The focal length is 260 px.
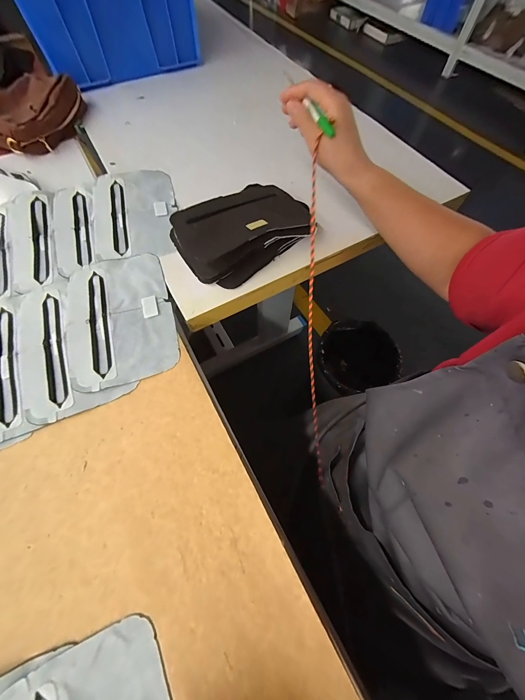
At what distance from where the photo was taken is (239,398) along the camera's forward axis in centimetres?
105.1

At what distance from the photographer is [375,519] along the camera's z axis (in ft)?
1.059

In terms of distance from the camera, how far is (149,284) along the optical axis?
37.3 centimetres

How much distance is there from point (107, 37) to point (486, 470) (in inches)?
36.93

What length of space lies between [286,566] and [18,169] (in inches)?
28.86

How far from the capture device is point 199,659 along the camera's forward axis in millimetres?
216

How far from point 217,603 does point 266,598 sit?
0.142 feet

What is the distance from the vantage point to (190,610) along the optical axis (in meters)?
0.231

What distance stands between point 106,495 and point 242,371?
0.824m

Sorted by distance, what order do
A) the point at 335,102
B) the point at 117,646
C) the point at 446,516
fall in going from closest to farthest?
the point at 446,516
the point at 117,646
the point at 335,102

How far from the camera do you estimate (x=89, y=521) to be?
26.0 cm

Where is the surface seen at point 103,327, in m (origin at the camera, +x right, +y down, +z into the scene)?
(-0.207, -0.029, 0.343)

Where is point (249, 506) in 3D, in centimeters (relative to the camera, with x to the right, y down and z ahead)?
(-1.3, 15.5, 26.2)

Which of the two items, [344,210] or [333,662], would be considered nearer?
[333,662]

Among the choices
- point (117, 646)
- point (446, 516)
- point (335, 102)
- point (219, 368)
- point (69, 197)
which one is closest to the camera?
point (446, 516)

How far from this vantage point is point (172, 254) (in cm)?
39.6

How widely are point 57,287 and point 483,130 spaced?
8.886ft

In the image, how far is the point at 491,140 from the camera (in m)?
1.814

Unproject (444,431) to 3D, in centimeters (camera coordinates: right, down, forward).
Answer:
(14.3, 6.4, 20.7)

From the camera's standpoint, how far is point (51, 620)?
0.750 feet

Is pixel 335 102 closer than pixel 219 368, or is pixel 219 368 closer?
pixel 335 102

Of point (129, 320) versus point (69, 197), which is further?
point (69, 197)

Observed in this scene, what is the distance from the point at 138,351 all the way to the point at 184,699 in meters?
0.314
